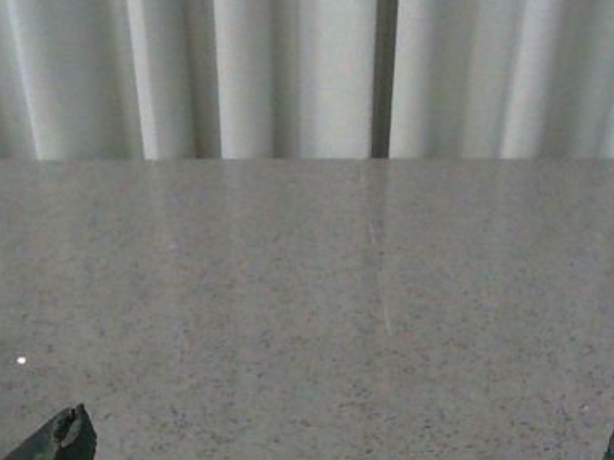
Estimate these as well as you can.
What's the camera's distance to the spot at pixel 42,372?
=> about 35.8cm
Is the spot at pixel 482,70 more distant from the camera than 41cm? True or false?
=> true
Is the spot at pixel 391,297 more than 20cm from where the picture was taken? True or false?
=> true
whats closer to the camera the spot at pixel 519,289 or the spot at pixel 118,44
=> the spot at pixel 519,289
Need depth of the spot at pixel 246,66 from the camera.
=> about 65.7cm
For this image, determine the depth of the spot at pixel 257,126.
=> about 68.7cm
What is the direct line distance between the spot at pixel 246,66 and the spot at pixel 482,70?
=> about 24.3cm
